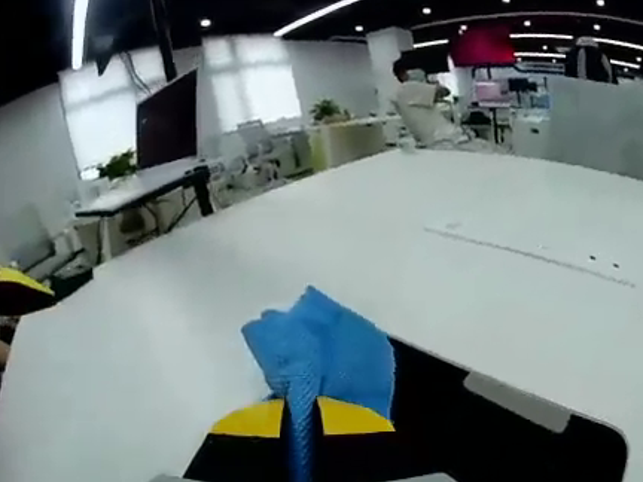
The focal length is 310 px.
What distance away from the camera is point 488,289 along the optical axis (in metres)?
0.263

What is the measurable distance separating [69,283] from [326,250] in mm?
451

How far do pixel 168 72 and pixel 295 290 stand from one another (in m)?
0.754

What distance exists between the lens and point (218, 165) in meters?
3.872

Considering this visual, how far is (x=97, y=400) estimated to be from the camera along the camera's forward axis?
7.60 inches

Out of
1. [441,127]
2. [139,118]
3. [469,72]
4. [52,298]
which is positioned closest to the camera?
[52,298]

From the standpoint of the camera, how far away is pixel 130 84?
128.37 inches

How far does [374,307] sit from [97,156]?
4.272m

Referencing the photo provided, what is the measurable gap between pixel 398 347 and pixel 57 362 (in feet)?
1.202

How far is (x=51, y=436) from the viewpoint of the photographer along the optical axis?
0.148m

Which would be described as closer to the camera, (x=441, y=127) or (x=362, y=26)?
(x=441, y=127)

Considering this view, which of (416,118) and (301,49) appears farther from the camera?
(301,49)

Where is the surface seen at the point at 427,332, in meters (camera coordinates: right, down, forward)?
(0.085, 0.071, 0.230)

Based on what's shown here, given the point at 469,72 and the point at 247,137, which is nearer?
the point at 247,137

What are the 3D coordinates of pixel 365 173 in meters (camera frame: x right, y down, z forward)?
(0.116, -0.177, 0.799)

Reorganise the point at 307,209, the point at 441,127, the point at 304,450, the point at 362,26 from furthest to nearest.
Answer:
1. the point at 362,26
2. the point at 441,127
3. the point at 307,209
4. the point at 304,450

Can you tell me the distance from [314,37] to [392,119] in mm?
2625

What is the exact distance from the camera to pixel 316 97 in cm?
507.9

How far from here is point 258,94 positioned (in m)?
4.496

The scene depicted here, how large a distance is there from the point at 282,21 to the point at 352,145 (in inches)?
108.12

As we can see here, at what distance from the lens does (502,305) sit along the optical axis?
0.237 metres

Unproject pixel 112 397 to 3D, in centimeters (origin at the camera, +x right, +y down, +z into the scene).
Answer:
(-17.7, 13.4, 19.8)

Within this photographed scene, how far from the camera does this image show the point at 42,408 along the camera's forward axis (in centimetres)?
17.6
